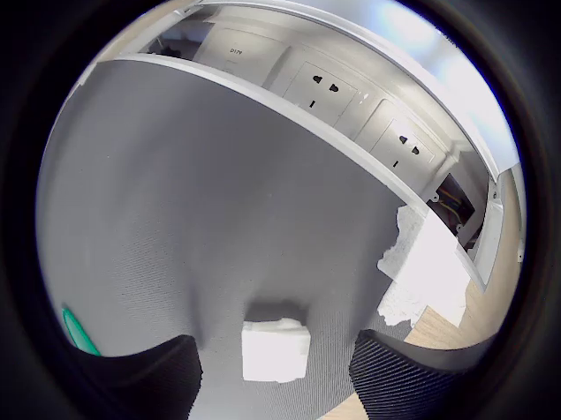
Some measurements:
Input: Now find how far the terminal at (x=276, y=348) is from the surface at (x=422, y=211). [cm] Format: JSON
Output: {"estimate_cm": 8.1}
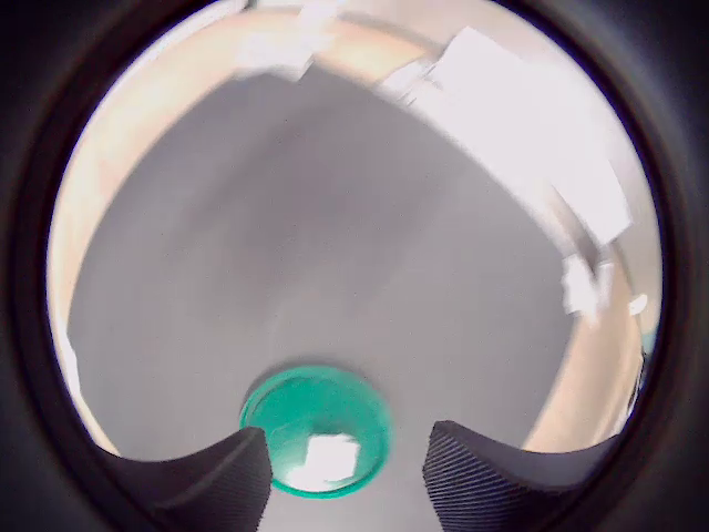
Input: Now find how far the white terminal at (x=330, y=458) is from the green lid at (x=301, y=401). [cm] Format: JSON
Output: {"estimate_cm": 3.9}
